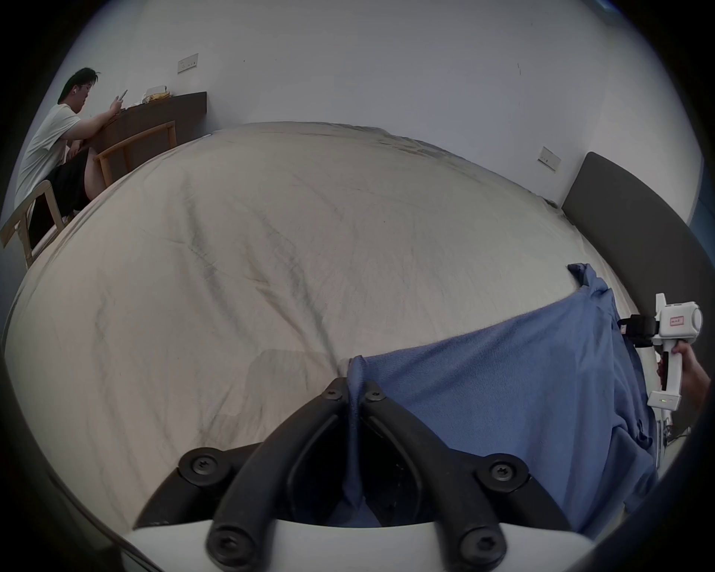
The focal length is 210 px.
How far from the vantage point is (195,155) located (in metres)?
0.368

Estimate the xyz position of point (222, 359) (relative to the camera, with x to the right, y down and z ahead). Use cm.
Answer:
(-8.0, 4.3, 10.3)

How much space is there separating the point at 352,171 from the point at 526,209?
1.853 ft

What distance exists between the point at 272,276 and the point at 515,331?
21.6 centimetres

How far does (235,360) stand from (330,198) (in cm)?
21.7

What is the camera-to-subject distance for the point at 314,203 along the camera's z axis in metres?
0.237

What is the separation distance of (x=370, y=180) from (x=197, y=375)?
0.345 metres

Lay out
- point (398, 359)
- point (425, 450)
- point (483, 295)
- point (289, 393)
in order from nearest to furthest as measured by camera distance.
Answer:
point (425, 450), point (289, 393), point (398, 359), point (483, 295)

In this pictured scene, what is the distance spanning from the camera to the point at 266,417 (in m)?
0.089

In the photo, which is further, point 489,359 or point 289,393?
point 489,359

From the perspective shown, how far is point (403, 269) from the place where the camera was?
0.599ft

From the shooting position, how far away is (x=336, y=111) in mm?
794

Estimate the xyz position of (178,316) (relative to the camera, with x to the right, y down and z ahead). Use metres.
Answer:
(-0.125, 0.021, 0.112)

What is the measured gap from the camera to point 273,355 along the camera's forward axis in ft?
0.370

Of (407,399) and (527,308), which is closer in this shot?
(407,399)

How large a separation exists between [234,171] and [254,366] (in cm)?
34.0

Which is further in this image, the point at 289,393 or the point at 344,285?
the point at 344,285

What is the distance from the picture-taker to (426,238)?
0.227 metres

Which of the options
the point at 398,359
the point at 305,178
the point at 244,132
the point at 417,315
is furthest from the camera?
the point at 244,132

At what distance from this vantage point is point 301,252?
0.574 ft

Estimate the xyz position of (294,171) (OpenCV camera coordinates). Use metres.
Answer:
(-0.106, -0.192, 0.308)

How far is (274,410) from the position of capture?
9.2 centimetres

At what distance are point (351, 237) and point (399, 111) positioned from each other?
99.6 cm
